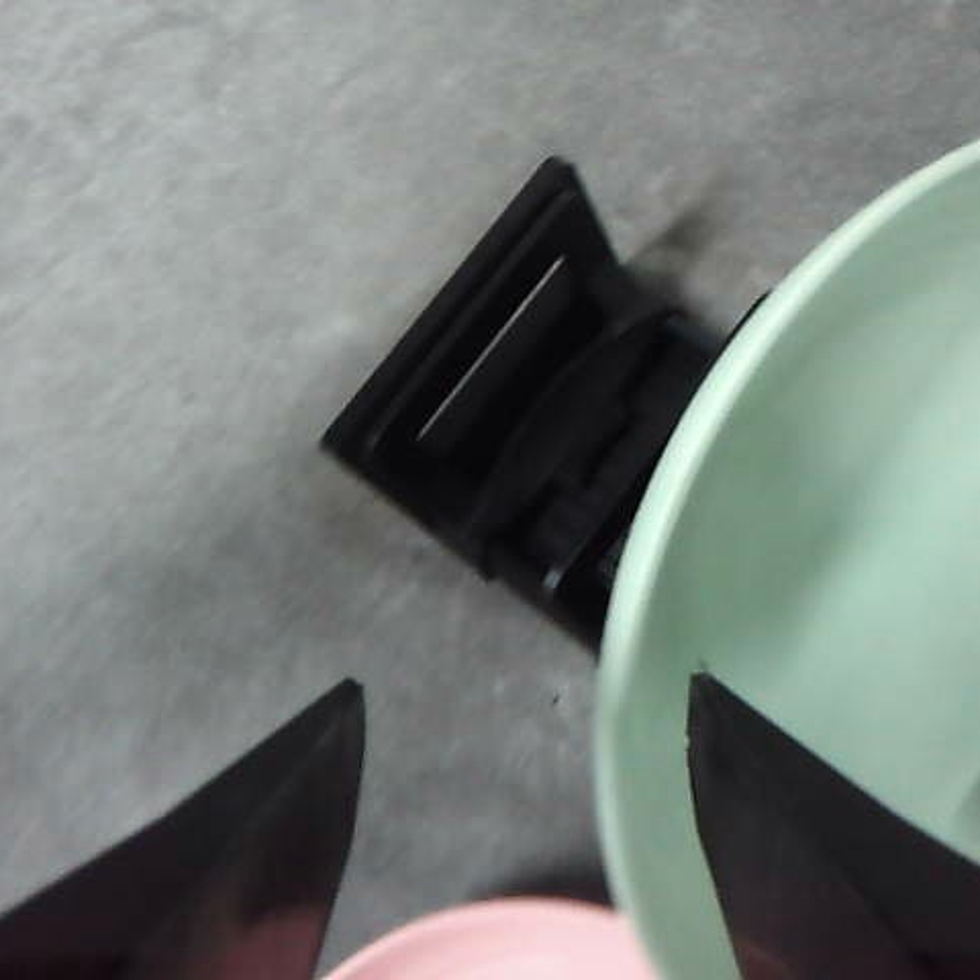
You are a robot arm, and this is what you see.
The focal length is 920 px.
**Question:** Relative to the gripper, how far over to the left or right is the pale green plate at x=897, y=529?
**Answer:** 78 mm to the right

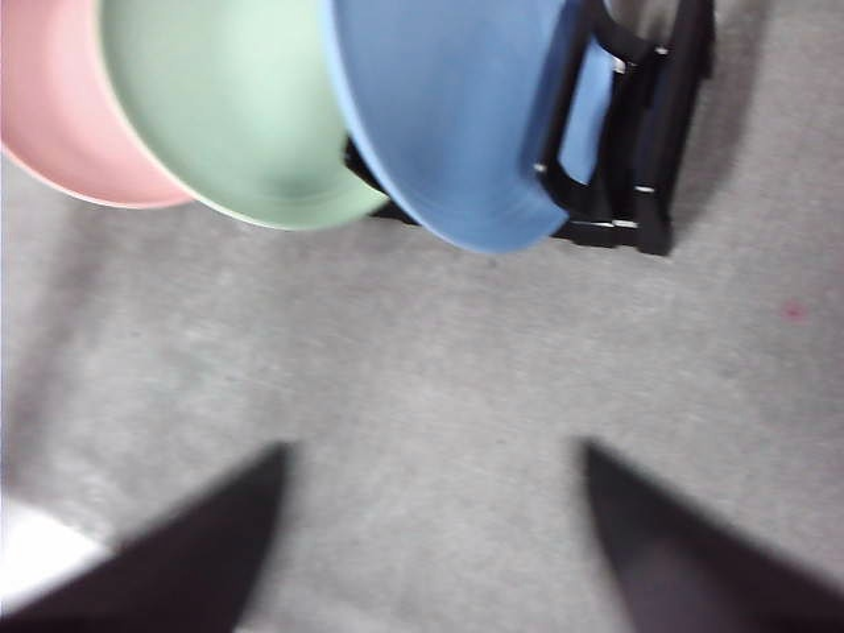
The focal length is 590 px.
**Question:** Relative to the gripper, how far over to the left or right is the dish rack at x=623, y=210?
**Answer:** 101 mm to the right

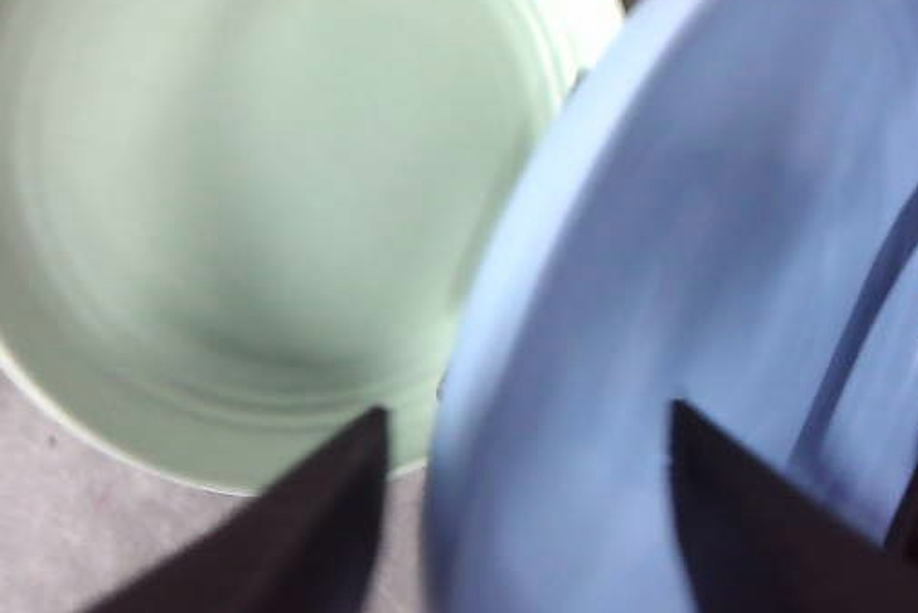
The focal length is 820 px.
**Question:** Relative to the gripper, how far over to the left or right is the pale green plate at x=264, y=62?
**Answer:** 74 mm to the left

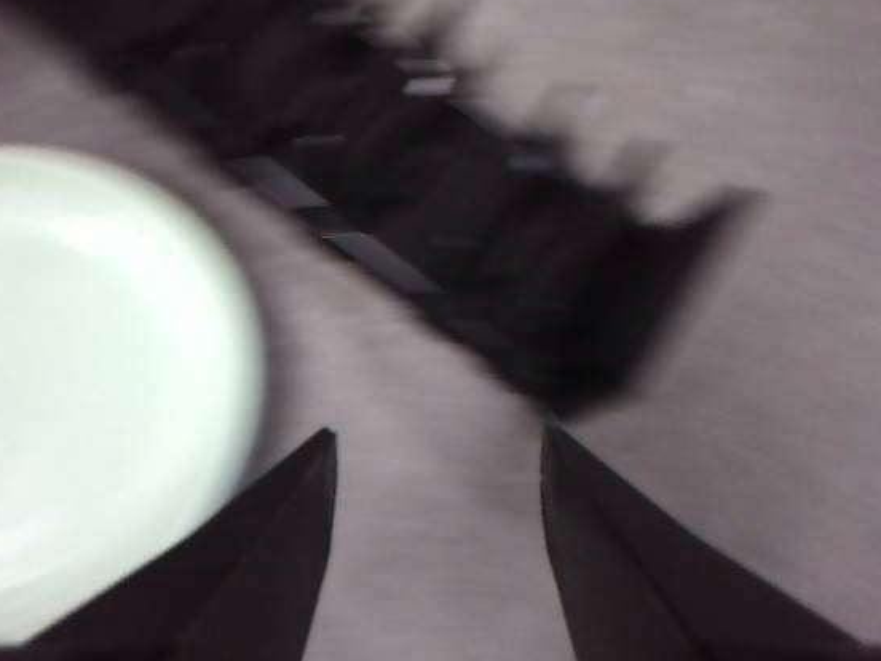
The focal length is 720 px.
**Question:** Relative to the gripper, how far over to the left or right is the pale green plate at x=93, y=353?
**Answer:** 149 mm to the left

